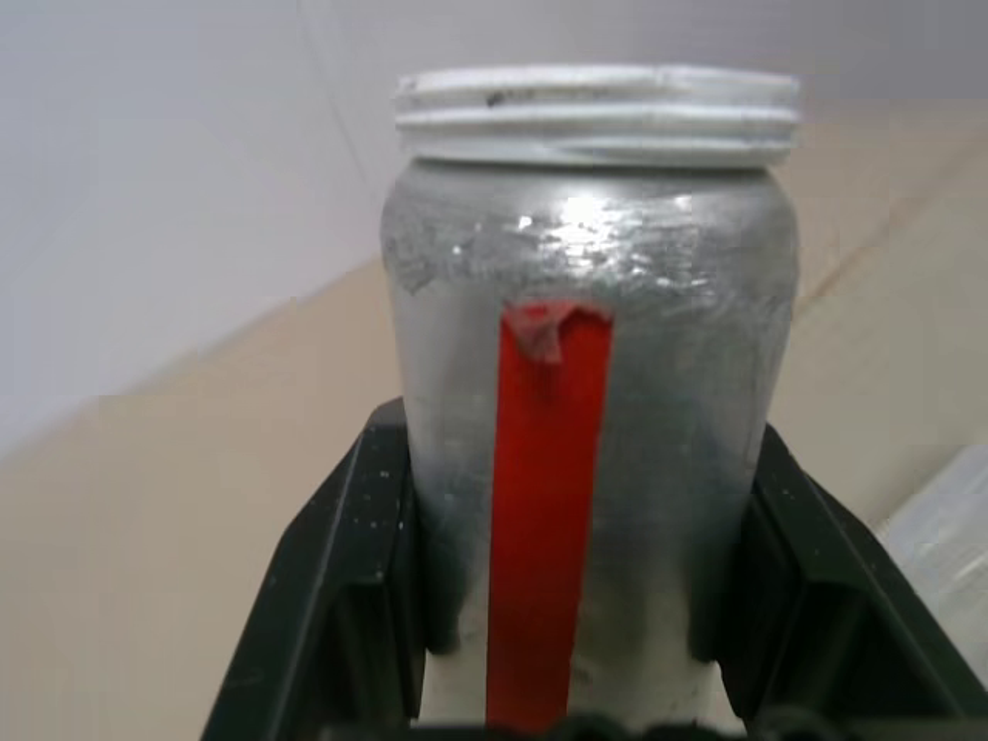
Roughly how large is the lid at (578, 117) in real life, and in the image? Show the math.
Real size ~ 3.9 cm
Edge pixels: (395, 117), (797, 117)
Apparent size = 797 - 395 = 402 px
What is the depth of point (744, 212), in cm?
5.7
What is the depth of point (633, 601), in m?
0.063
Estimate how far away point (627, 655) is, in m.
0.067
